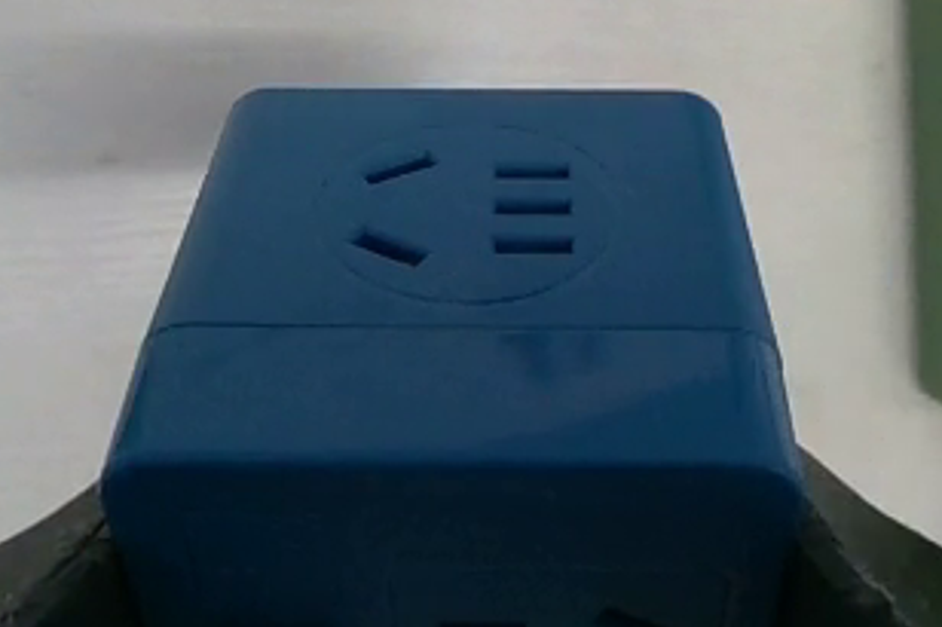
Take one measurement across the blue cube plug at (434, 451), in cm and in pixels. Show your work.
True span ≈ 5.6 cm
Endpoints: (111, 451), (796, 451)
Apparent span = 796 - 111 = 685 px
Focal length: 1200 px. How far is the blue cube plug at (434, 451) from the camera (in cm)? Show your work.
Distance from the camera = focal length * true span / apparent span = 1200 * 5.6 / 685 = 9.8 cm
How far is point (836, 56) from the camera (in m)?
0.264
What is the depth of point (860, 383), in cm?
29.7
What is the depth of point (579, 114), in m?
0.140
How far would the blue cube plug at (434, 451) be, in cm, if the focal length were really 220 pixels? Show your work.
Distance from the camera = focal length * true span / apparent span = 220 * 5.6 / 685 = 1.8 cm
